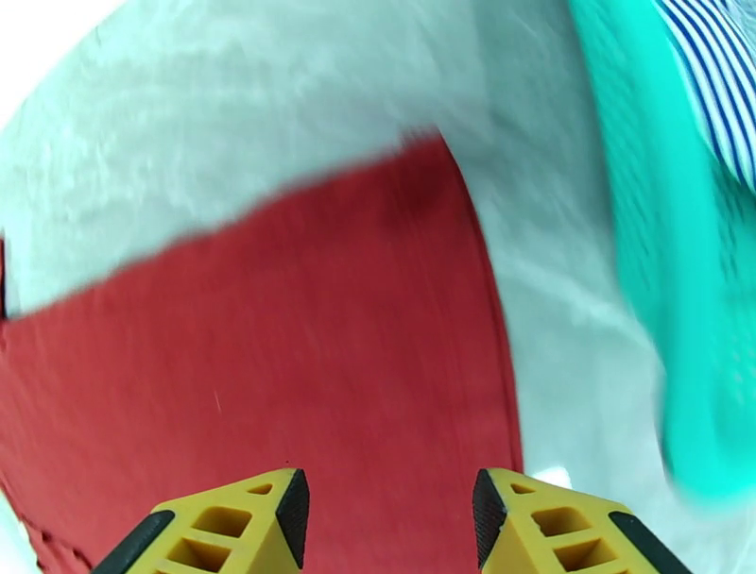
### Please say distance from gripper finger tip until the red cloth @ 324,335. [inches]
3.7 in

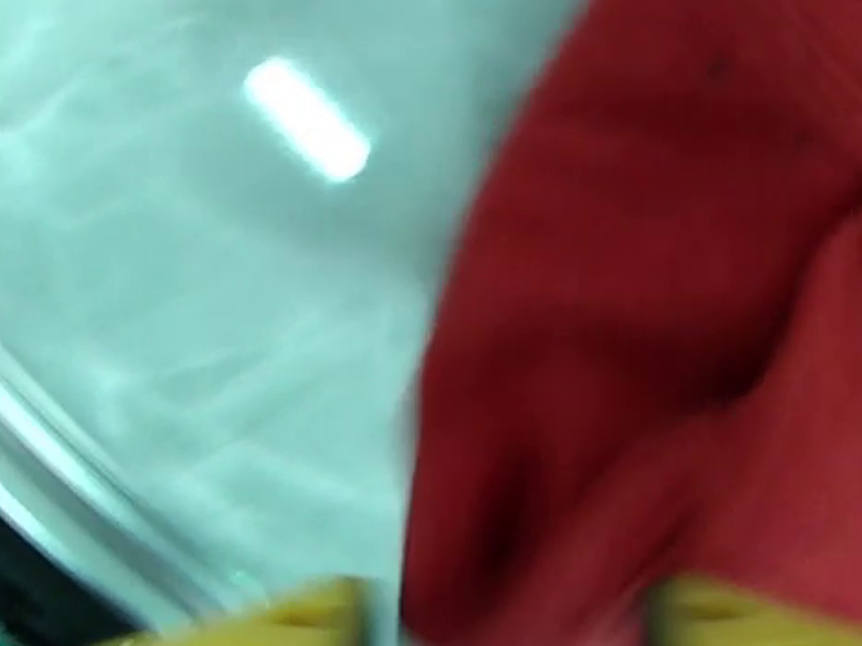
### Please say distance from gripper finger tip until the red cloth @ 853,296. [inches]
2.4 in

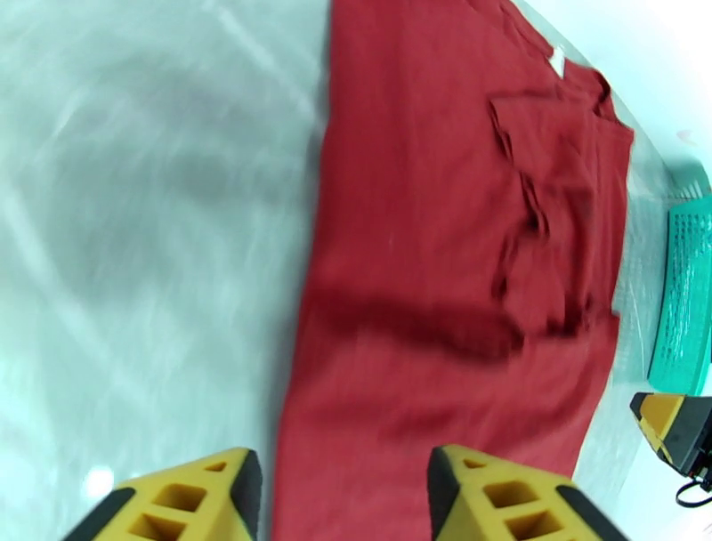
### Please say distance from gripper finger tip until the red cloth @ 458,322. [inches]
4.4 in

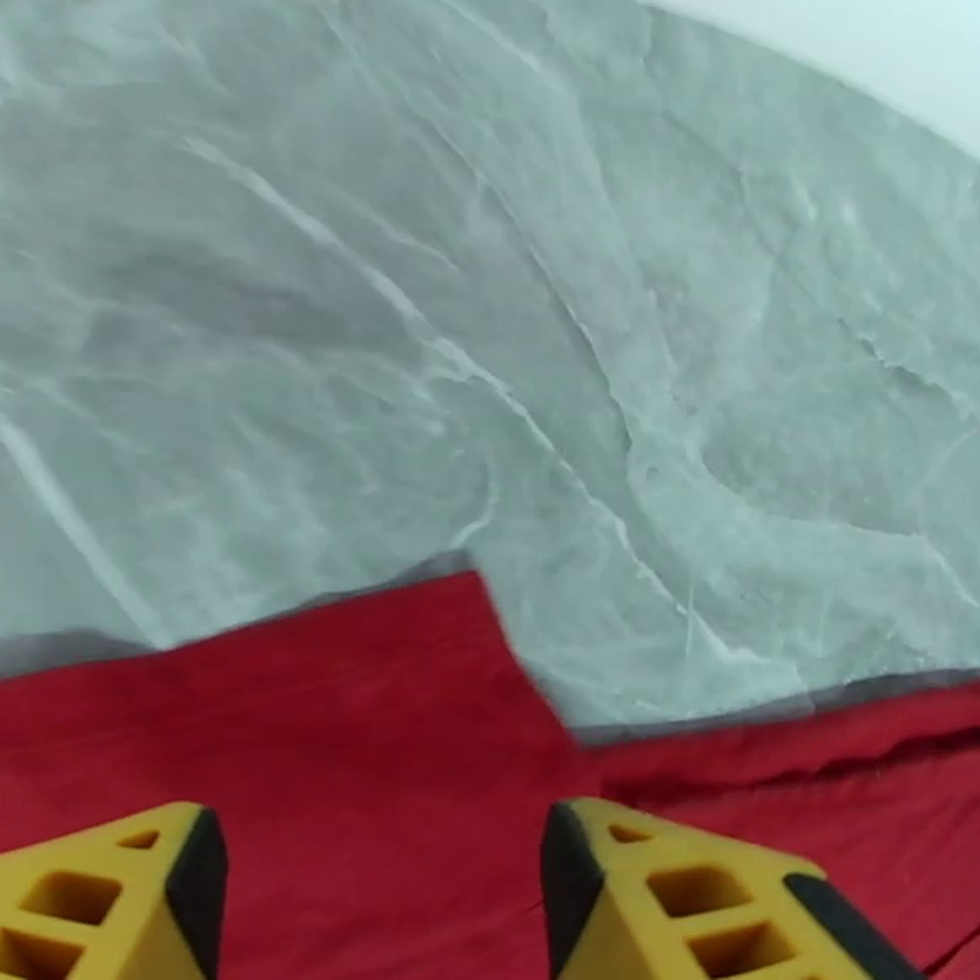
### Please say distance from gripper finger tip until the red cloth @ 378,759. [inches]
4.7 in

